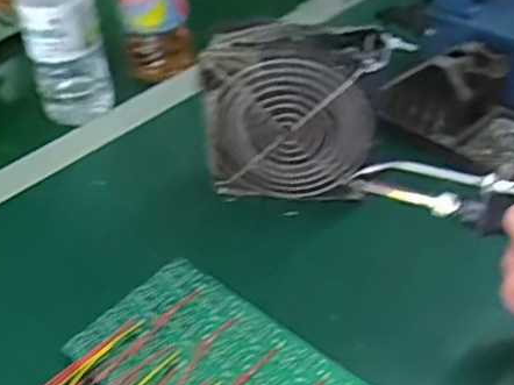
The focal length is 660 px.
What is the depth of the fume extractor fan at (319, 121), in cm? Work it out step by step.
Edge pixels: (203, 50), (415, 49)
Physical span ≈ 15.3 cm
Span in the image = √((415 - 203)² + (50 - 49)²) = 212 px
Distance = focal length × physical span / span in the image = 660 × 15.3 / 212 = 47.6 cm
